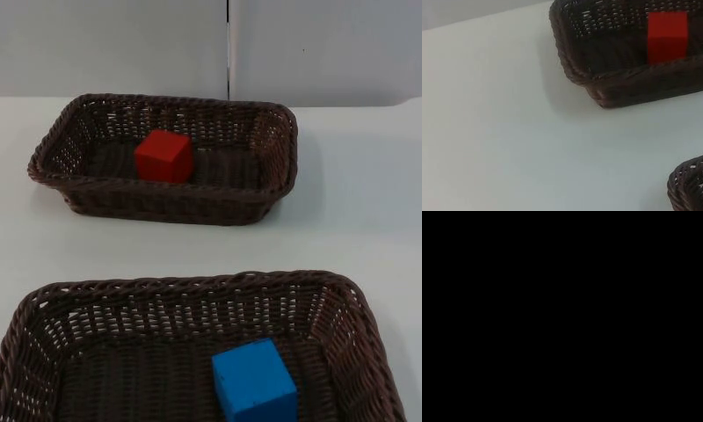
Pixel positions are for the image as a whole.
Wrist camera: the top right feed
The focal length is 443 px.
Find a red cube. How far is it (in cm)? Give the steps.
Pixel: (667, 36)
Edge pixels: (647, 38), (688, 38)
Apparent size = 688 - 647 = 41 px
Actual size ~ 4.9 cm
Distance from the camera = focal length * actual size / apparent size = 443 * 4.9 / 41 = 52.9 cm
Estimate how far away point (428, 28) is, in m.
0.712
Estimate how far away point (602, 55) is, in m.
0.612
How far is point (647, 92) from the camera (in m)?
0.547
